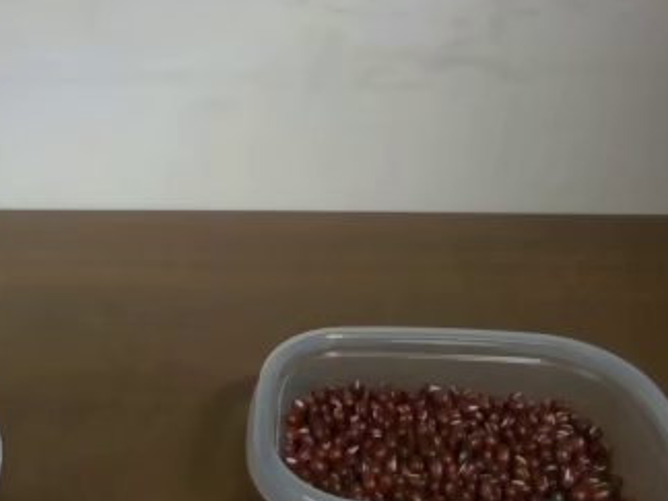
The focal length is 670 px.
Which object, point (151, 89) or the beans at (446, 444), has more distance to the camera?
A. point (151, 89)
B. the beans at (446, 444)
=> A
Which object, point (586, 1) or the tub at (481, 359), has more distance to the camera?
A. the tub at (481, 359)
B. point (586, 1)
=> B
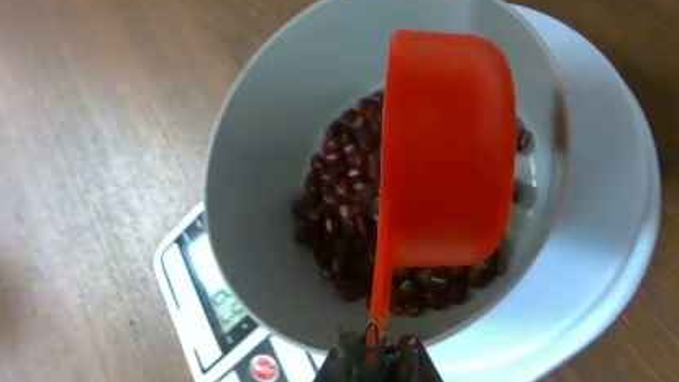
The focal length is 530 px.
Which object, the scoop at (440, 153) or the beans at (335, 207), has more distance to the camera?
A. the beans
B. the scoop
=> A
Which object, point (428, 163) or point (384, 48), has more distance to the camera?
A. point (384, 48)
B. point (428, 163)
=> A
